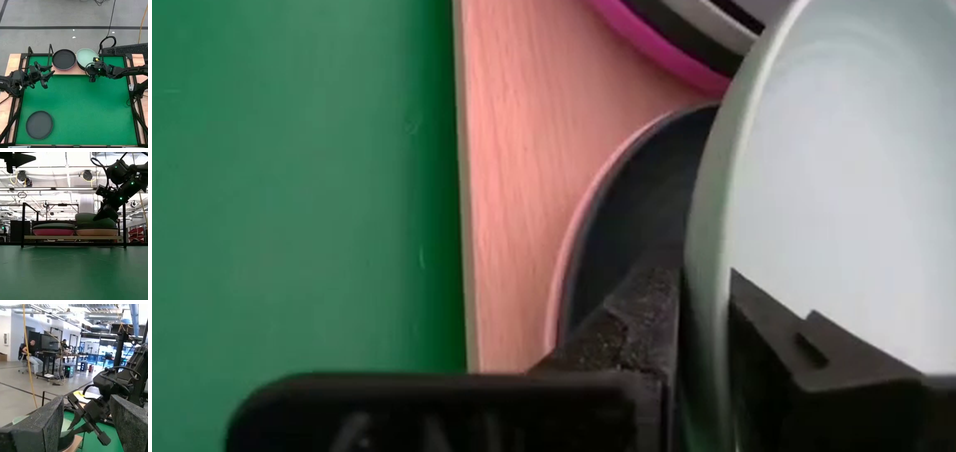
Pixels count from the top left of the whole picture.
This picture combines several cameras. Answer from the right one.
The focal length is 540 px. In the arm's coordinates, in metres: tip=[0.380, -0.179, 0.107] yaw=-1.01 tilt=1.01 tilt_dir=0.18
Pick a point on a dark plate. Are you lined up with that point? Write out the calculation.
Dark plate: at (629, 213)
Spot straight below the gripper: (555, 330)
Error right in the image ≈ 0.018 m
Error up in the image ≈ 0.038 m
Image right, in the arm's axes = (cos(yaw), sin(yaw)) = (cos(-1.01), sin(-1.01)) = (0.532, -0.847)
Image up, in the arm's axes = (-sin(yaw), cos(yaw)) = (0.847, 0.532)
Move = error right × image right + error up × image up = 0.018 × (0.532, -0.847) + 0.038 × (0.847, 0.532) = (0.042, 0.005) m
Target = tip + move = (0.380, -0.179) + (0.042, 0.005) = (0.422, -0.174) m
Length of the move = √(0.042² + 0.005²) = 0.042 m
Lined up (within 0.02 m)? 0.042 ≥ 0.02, so no
